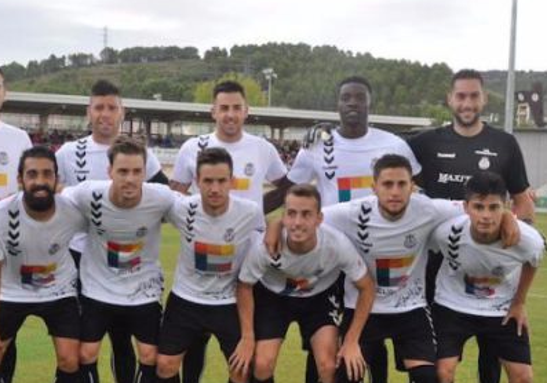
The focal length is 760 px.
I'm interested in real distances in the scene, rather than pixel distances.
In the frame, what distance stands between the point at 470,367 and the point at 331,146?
293cm

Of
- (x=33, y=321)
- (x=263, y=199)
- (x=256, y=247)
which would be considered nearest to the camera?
(x=256, y=247)

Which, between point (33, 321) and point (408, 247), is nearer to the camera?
point (408, 247)

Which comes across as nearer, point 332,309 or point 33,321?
point 332,309

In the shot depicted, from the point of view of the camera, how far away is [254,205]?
4.87m

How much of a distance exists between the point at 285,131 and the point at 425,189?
195ft

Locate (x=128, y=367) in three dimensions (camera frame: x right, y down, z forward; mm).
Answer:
(-971, 1183, 4985)

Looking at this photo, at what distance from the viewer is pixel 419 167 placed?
17.6 ft

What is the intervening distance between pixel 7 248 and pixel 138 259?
0.82 meters

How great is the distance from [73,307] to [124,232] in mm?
596

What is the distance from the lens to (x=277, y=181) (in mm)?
5548

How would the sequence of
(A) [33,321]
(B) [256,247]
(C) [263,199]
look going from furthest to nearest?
(A) [33,321] > (C) [263,199] > (B) [256,247]

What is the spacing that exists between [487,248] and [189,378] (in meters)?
2.09

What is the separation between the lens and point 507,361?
15.7 ft

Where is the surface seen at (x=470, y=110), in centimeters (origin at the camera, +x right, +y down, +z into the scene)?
(128, -52, 516)

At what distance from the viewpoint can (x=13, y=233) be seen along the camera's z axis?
14.7 ft

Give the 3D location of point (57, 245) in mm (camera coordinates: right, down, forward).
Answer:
(-1344, 337, 4603)

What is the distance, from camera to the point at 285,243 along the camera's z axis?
15.1 feet

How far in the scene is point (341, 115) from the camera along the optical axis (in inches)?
211

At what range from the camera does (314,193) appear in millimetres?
4515

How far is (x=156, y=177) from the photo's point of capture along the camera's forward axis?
5.34 m

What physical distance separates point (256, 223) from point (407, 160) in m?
1.01

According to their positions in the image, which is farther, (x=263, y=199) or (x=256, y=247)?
(x=263, y=199)
